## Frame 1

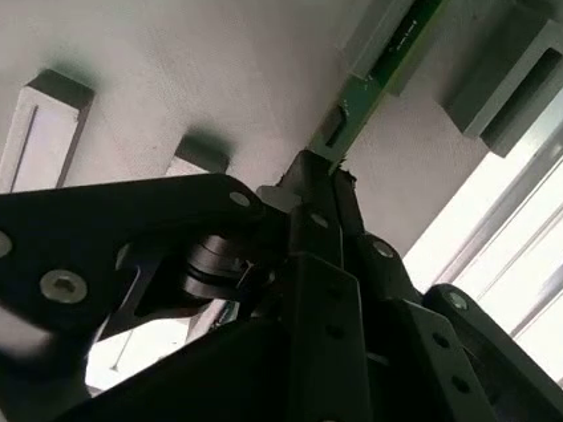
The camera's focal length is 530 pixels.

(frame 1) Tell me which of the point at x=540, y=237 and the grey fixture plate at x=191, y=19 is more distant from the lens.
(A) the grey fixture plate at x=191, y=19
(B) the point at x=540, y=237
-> B
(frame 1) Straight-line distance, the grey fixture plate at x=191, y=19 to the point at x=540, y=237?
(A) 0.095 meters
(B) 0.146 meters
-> B
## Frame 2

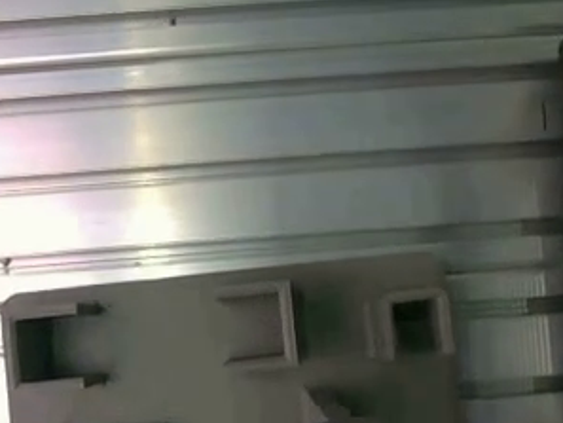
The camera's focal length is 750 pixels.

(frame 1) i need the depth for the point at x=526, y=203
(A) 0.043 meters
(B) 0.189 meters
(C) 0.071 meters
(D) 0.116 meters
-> B
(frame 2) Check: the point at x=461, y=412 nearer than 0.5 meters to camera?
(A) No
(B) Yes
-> B
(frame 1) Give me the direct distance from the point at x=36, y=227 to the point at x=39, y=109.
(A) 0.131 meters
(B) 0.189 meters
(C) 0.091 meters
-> C
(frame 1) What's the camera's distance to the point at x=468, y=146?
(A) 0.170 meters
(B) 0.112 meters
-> A
